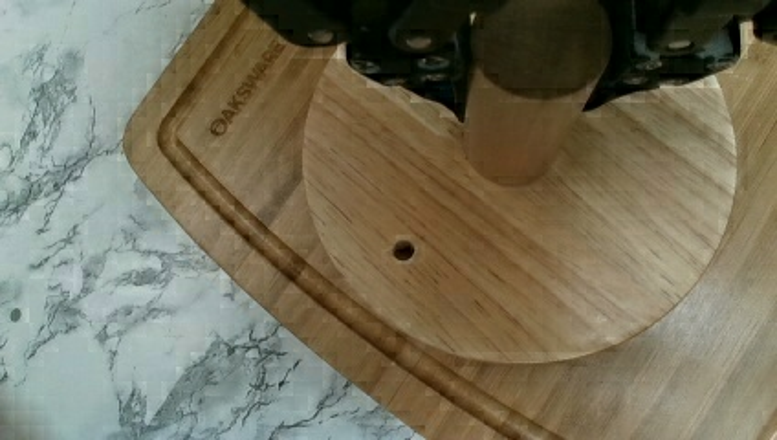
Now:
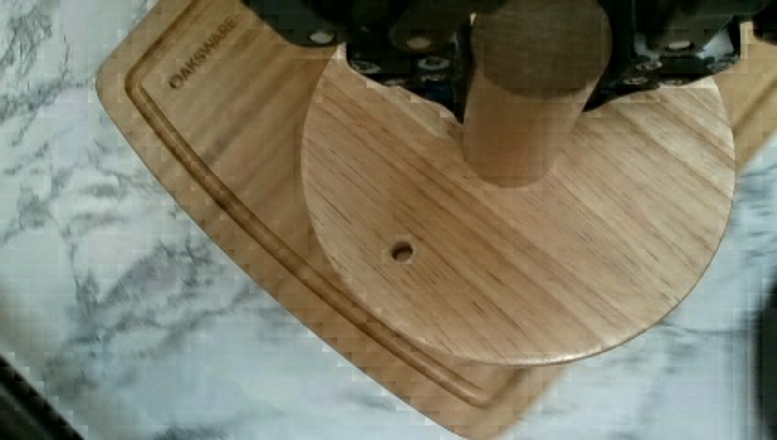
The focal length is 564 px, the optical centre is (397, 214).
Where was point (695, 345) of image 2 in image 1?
out of view
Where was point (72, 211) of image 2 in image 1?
[108, 307]
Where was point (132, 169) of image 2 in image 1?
[177, 244]
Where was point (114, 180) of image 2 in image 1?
[155, 261]
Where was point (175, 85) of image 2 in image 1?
[217, 131]
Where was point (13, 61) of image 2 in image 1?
[36, 135]
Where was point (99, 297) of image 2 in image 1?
[148, 417]
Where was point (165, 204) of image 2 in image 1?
[220, 284]
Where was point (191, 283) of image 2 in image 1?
[259, 386]
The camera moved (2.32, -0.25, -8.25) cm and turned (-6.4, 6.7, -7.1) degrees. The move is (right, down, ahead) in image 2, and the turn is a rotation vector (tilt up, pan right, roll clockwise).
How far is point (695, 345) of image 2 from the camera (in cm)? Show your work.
Same point in image 1: out of view, so can't triangulate
Estimated depth ≈ 29.9 cm
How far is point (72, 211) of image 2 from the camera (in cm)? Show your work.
Same point in image 1: (108, 307)
Lens distortion: small
With the camera's turn undone = (108, 307) rotated by (6.4, -6.7, 7.1) degrees = (16, 205)
Disparity in x = 16 - 72 = -56 px
Pixels from centre = 16 - 397 = -381 px
Depth = (focal length × move right - pixels from centre × move ahead) / disparity = (564 × 2.32 - (-381) × (-8.25)) / (-56) = (1308.48 - 3143.25) / (-56) = -1834.77 / (-56) = 32.8 cm
